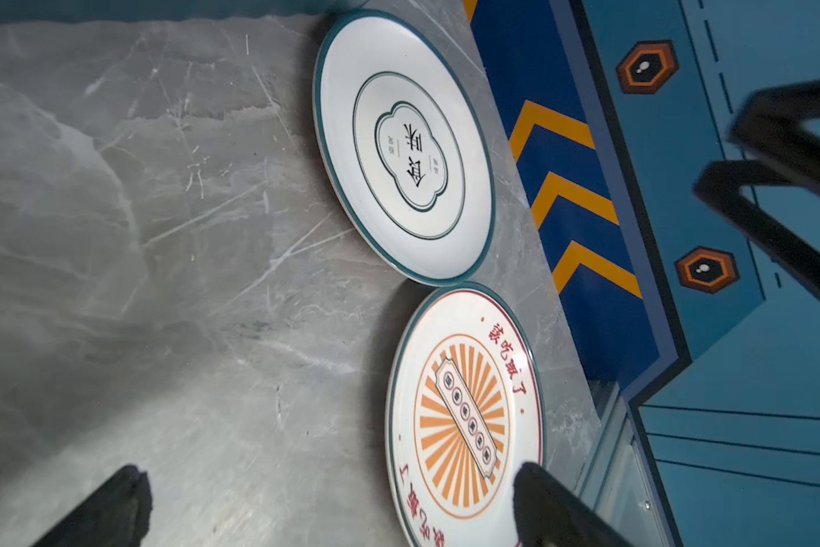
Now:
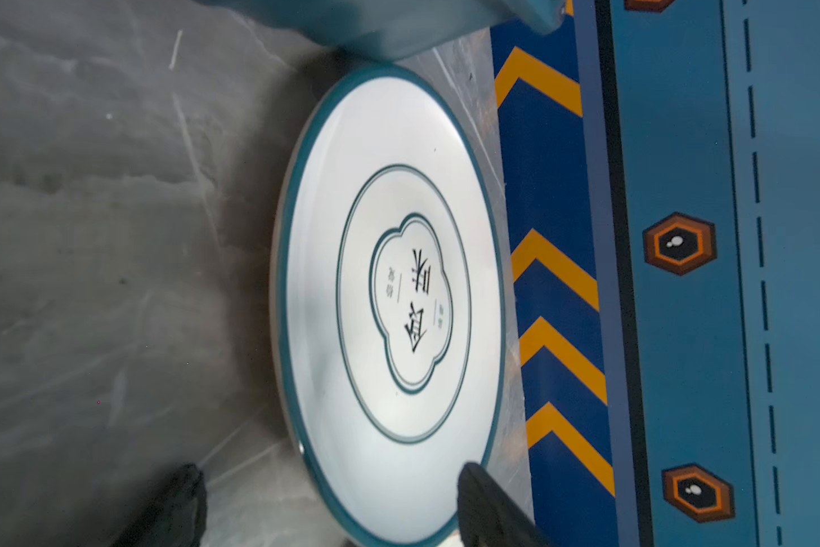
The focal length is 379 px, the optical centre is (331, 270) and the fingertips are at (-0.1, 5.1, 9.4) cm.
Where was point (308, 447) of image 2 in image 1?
[359, 223]
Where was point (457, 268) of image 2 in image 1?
[443, 133]
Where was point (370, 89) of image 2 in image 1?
[348, 30]
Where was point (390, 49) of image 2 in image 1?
[355, 1]
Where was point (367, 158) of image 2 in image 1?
[358, 73]
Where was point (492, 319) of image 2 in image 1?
[480, 165]
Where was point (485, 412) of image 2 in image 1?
[483, 223]
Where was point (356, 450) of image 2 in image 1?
[390, 235]
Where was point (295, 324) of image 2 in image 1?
[338, 169]
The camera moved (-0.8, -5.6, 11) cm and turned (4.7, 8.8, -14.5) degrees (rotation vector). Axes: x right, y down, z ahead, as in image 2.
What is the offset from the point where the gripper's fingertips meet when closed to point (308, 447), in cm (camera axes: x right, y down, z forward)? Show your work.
Match in image 1: (359, 223)
Lens distortion: small, but non-square pixels can throw off triangulation
Estimated depth ≈ 10.1 cm
Right of the camera ≈ -0.6 cm
Down from the camera ≈ 4.4 cm
From the fingertips = (right, down, depth) - fingertips = (-0.6, 4.4, 10.1) - (-0.1, 5.1, 9.4) = (-0.5, -0.7, 0.7) cm
Is that point where the fingertips would close? maybe
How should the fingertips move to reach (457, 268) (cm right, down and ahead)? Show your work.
Match in image 1: (443, 133)
Lens distortion: small, but non-square pixels can throw off triangulation
Estimated depth ≈ 21.6 cm
Right of the camera = (x - centre x) * depth / focal length = (457 - 331) * 21.6 / 379 = 7.2 cm
Down from the camera = (y - centre y) * depth / focal length = (268 - 270) * 21.6 / 379 = -0.1 cm
From the fingertips = (right, down, depth) - fingertips = (7.2, -0.1, 21.6) - (-0.1, 5.1, 9.4) = (7.3, -5.2, 12.2) cm
Is that point where the fingertips would close? no
